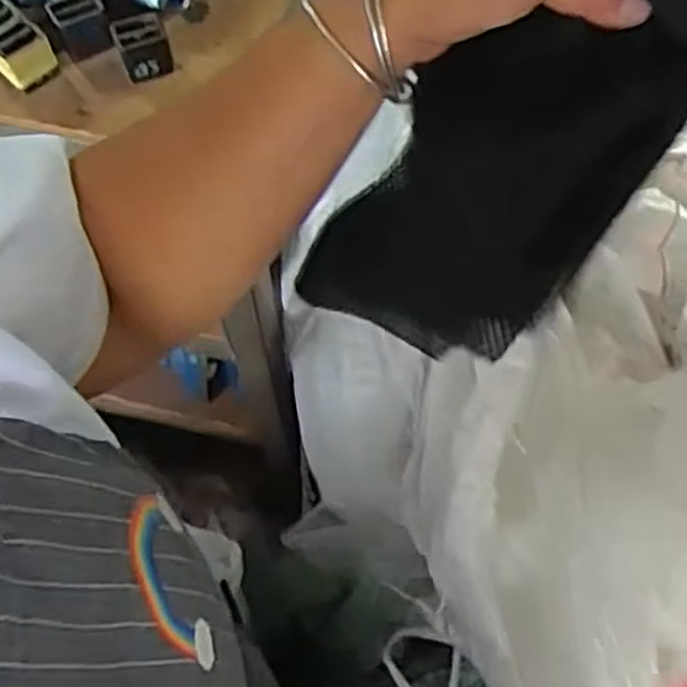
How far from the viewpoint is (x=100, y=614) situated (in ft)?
0.841

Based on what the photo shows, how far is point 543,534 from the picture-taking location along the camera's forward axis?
0.527 metres

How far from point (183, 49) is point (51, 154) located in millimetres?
191

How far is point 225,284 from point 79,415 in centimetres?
11.6

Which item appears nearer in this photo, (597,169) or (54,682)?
(54,682)

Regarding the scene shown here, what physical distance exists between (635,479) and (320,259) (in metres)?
0.269

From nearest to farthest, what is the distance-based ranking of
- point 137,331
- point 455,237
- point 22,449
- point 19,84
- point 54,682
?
point 54,682 → point 22,449 → point 455,237 → point 137,331 → point 19,84

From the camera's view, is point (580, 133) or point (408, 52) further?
point (408, 52)

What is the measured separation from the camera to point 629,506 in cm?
51.6

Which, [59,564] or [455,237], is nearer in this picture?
[59,564]

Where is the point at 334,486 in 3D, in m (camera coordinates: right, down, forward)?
(-0.008, 0.135, 0.783)

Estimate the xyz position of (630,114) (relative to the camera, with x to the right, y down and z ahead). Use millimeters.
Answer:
(110, -88, 308)

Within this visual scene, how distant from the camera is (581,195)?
1.071ft

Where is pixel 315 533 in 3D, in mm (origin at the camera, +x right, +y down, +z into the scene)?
(-25, 173, 761)

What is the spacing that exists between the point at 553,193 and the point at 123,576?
8.32 inches

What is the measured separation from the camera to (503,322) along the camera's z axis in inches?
14.36

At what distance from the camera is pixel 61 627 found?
0.242m

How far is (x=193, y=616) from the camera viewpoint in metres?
0.292

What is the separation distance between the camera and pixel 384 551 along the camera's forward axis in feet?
2.467

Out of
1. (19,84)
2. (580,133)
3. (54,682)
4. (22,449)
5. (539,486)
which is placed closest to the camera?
(54,682)

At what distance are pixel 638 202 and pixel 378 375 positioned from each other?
250 mm

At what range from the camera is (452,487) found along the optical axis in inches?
22.71

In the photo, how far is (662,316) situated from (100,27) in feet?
1.578
